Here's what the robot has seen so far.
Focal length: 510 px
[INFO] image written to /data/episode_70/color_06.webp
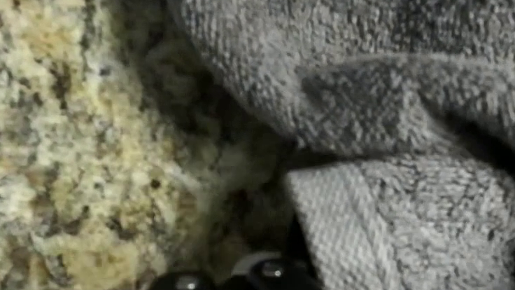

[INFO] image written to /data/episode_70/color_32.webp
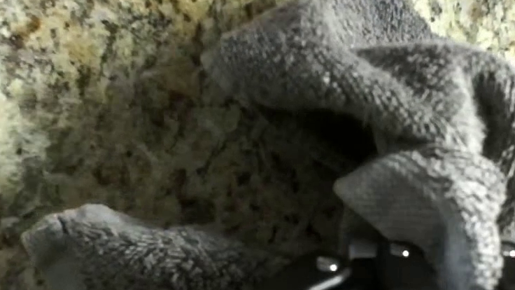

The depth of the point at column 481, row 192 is 11.8 centimetres.
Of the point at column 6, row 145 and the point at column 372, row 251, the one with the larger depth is the point at column 6, row 145.
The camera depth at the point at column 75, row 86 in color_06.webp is 17.4 centimetres.
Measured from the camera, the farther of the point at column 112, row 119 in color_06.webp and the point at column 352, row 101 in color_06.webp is the point at column 112, row 119 in color_06.webp.
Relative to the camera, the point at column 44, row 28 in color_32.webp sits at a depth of 27.7 centimetres.
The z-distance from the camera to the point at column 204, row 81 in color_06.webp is 17.4 centimetres.
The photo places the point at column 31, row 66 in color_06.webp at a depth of 17.4 centimetres.
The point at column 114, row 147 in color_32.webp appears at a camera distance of 27.2 centimetres.
